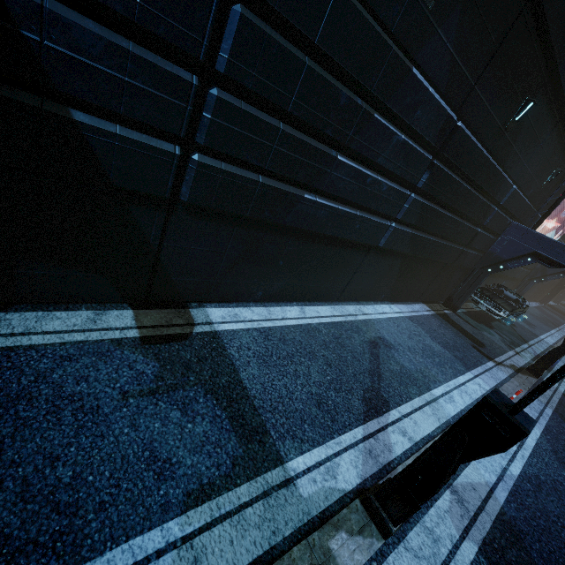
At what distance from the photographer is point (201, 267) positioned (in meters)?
5.84

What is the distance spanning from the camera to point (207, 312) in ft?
20.6

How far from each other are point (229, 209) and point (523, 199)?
1331 cm

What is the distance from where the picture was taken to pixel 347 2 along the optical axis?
4062mm

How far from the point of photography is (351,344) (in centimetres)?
774

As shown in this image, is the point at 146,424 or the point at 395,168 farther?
the point at 395,168

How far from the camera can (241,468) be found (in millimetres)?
3854

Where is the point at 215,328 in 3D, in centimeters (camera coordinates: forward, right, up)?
(595, -140, -98)

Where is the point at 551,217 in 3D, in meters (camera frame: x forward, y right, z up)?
(16.52, 15.72, 3.79)

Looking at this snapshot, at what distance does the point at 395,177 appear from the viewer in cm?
705

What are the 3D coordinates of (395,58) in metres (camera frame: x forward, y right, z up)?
(4.99, 2.00, 3.95)

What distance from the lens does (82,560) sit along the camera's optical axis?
260 cm

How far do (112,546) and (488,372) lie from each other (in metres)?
11.7

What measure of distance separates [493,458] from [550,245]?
1018cm

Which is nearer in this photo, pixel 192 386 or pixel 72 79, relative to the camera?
pixel 72 79

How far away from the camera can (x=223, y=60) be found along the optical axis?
12.3 feet

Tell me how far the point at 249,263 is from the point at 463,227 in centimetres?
877

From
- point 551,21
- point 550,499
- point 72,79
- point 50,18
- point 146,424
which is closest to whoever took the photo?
point 50,18

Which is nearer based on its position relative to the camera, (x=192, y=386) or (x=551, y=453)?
(x=192, y=386)

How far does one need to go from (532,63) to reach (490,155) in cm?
253

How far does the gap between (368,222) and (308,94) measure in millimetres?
3728

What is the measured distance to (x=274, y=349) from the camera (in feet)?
20.4

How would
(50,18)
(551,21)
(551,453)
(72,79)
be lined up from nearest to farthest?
1. (50,18)
2. (72,79)
3. (551,21)
4. (551,453)
